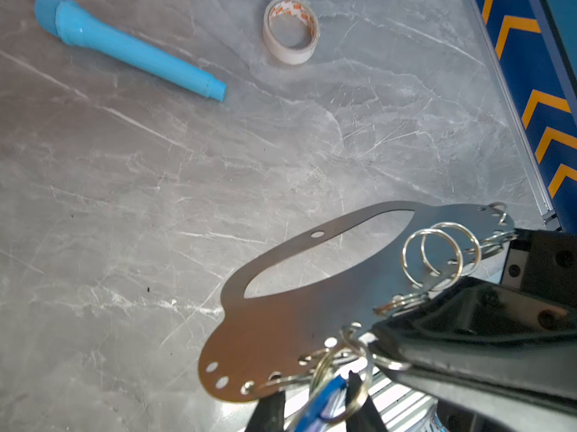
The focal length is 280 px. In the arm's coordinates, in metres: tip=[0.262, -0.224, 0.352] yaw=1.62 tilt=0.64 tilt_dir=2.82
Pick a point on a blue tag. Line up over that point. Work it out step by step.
Blue tag: pixel (324, 408)
Spot straight below the gripper: (313, 391)
Gap right in the picture ~ -0.001 m
Gap up in the picture ~ 0.000 m
Picture right, in the arm's axes = (cos(yaw), sin(yaw)) = (cos(1.62), sin(1.62)) = (-0.049, 0.999)
Picture up, in the arm's axes = (-sin(yaw), cos(yaw)) = (-0.999, -0.049)
Move = gap right * picture right + gap up * picture up = -0.001 * (-0.049, 0.999) + 0.000 * (-0.999, -0.049) = (0.000, -0.001) m
New position = tip + move = (0.262, -0.224) + (0.000, -0.001) = (0.262, -0.225) m
Distance to move = sqrt(0.000**2 + (-0.001)**2) = 0.001 m
Lined up before the move (within 0.02 m)? 0.001 < 0.02, so yes
